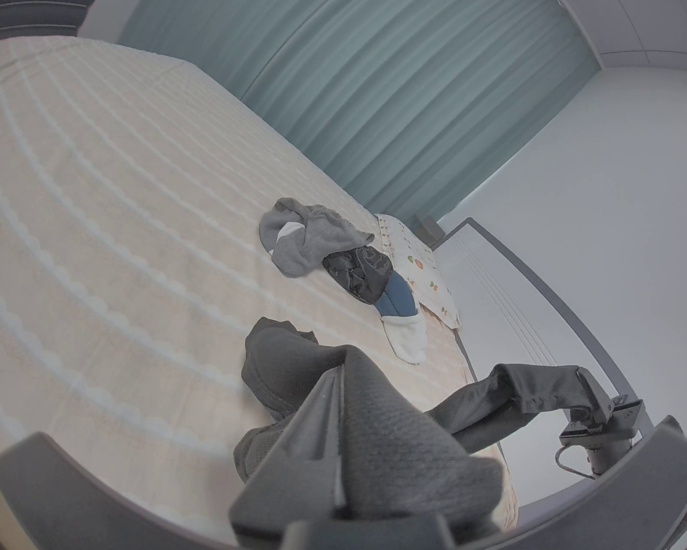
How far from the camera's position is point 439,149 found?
1.37 metres

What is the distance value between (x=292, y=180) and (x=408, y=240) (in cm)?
63.7

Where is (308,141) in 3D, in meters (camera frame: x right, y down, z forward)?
(-0.247, -0.915, 1.382)

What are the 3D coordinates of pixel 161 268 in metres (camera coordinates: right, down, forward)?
(-0.233, -0.004, 0.241)

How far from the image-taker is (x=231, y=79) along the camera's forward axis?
112.2 cm

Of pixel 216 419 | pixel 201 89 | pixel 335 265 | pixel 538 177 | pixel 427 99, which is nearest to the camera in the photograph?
pixel 216 419

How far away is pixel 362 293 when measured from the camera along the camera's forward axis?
22.11 inches

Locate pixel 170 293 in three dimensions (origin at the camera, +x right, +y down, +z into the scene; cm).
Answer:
(-21.2, 2.6, 23.4)

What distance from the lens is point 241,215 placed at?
1.394ft

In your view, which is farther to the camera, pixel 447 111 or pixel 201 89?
pixel 447 111

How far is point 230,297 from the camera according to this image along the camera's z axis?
301 mm

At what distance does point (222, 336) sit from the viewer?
257mm

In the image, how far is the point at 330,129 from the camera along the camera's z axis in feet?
4.36

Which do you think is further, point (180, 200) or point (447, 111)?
point (447, 111)

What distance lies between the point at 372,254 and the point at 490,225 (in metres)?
1.02

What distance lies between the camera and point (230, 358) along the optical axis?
0.811ft

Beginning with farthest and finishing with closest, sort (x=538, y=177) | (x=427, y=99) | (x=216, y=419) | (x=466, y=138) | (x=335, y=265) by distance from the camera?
(x=466, y=138), (x=427, y=99), (x=538, y=177), (x=335, y=265), (x=216, y=419)

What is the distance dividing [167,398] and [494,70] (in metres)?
2.11

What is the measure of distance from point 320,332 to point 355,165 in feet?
4.54

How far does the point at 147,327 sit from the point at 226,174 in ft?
1.35

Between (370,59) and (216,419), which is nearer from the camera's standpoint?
(216,419)

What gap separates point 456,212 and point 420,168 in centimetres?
43.3

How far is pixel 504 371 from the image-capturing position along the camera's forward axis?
19.1 cm
